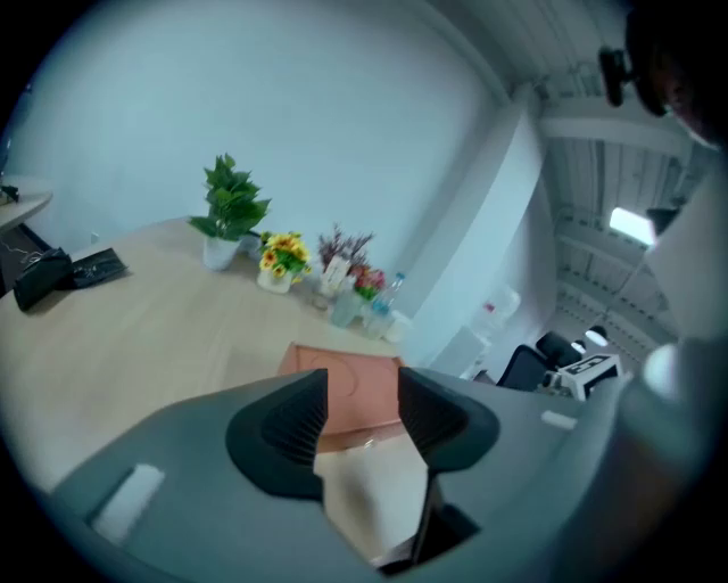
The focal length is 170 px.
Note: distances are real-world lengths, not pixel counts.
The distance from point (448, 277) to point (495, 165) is eighty centimetres.
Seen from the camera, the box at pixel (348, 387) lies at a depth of twenty-five centimetres.
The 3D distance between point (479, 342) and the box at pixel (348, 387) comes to one hundred thirty-six centimetres.
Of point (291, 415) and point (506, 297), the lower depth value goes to point (291, 415).
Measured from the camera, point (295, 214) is eighty centimetres away.
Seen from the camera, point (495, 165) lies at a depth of seventy-nine centimetres.
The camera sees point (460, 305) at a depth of one hundred fifteen centimetres.
